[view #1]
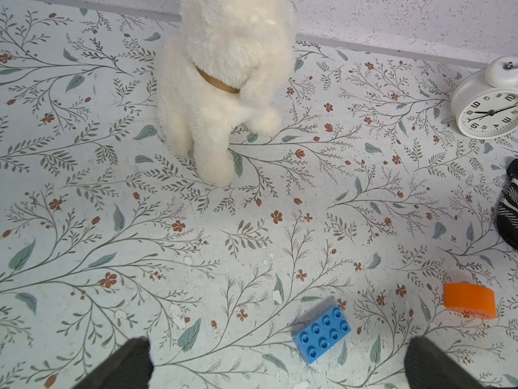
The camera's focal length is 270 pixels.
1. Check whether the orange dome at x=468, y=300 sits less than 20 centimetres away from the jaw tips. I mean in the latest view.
no
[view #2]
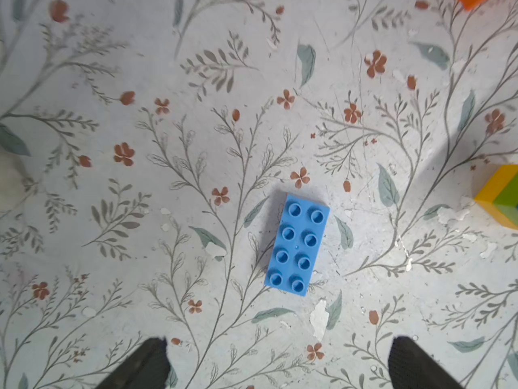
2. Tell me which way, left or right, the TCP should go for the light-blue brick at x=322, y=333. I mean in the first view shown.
Right, that's it.
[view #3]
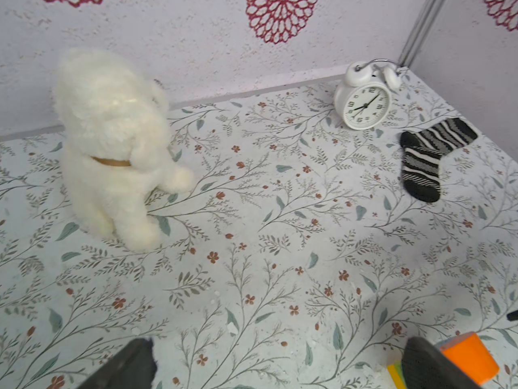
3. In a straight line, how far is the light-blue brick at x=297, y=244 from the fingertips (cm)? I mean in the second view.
roughly 10.1 centimetres
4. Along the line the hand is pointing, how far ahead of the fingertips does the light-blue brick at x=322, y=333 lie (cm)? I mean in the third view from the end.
Roughly 15.4 centimetres.
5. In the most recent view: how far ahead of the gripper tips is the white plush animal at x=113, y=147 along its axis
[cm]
About 20.7 centimetres, forward only.
